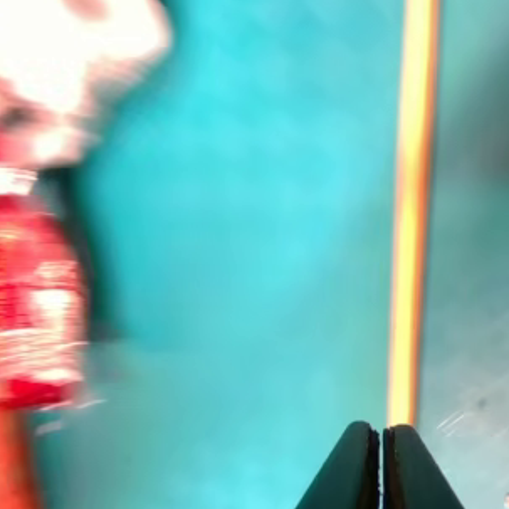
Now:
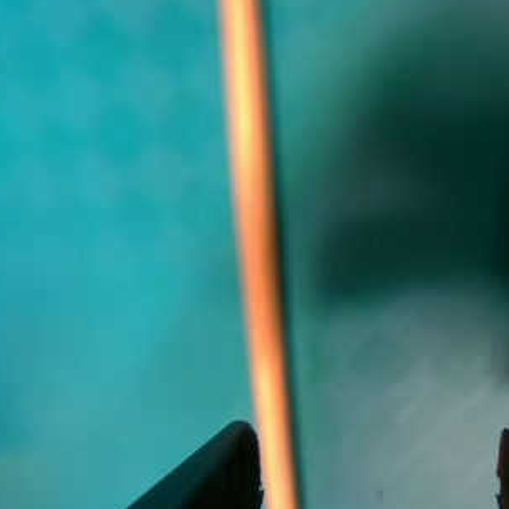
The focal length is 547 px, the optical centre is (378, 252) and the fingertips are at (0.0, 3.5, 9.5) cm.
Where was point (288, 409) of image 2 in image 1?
[418, 320]
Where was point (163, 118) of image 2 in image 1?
[344, 87]
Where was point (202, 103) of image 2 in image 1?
[376, 78]
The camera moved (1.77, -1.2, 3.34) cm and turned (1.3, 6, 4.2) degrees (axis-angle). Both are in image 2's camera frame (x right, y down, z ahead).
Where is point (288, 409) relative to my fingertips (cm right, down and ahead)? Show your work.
Same point in image 1: (418, 320)
Lens distortion: small
With the camera's turn undone = (418, 320) rotated by (-1.3, -6, -4.2) degrees = (366, 331)
Parallax in x = 366 - 288 = 78 px
Pixels from centre = 366 - 378 = -12 px
Depth = (focal length × move right - pixels from centre × move ahead) / parallax = (547 × 1.77 - (-12) × 3.34) / 78 = (968.19 - (-40.08)) / 78 = 1008.27 / 78 = 12.9 cm
Right of the camera = (x - centre x) × depth / focal length = (288 - 378) × 12.9 / 547 = -2.1 cm
Down from the camera = (y - centre y) × depth / focal length = (409 - 252) × 12.9 / 547 = 3.7 cm
From the fingertips = (right, down, depth) - fingertips = (-2.1, 3.7, 12.9) - (0.0, 3.5, 9.5) = (-2.1, 0.2, 3.4) cm
Between the fingers? no
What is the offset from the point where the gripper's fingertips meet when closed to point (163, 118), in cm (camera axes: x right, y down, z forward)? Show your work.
Same point in image 1: (344, 87)
Lens distortion: small
With the camera's turn undone = (344, 87) rotated by (-1.3, -6, -4.2) degrees = (275, 103)
Parallax in x = 275 - 163 = 112 px
Pixels from centre = 275 - 378 = -103 px
Depth = (focal length × move right - pixels from centre × move ahead) / parallax = (547 × 1.77 - (-103) × 3.34) / 112 = (968.19 - (-344.02)) / 112 = 1312.21 / 112 = 11.7 cm
Right of the camera = (x - centre x) × depth / focal length = (163 - 378) × 11.7 / 547 = -4.6 cm
Down from the camera = (y - centre y) × depth / focal length = (118 - 252) × 11.7 / 547 = -2.9 cm
From the fingertips = (right, down, depth) - fingertips = (-4.6, -2.9, 11.7) - (0.0, 3.5, 9.5) = (-4.6, -6.4, 2.2) cm
Between the fingers? no
